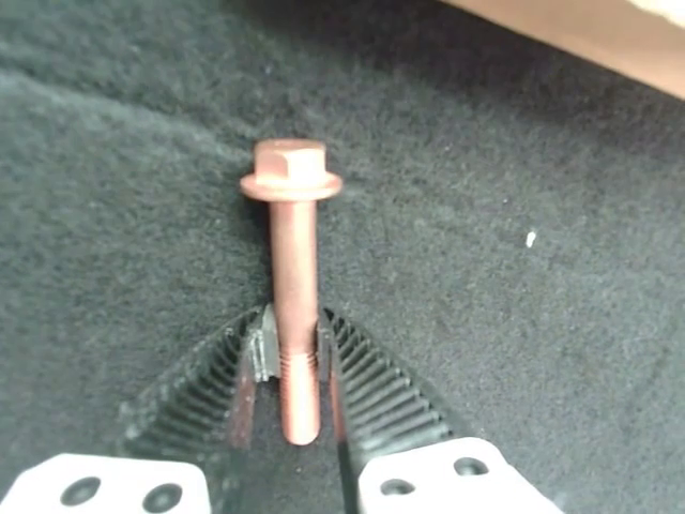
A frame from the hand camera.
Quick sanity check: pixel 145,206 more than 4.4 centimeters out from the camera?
yes

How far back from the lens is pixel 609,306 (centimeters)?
13.4 centimeters

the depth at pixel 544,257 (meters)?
0.127 meters

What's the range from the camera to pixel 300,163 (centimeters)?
9.8 centimeters

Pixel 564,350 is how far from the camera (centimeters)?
13.5 centimeters

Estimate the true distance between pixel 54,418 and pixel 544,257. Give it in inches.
4.9 inches

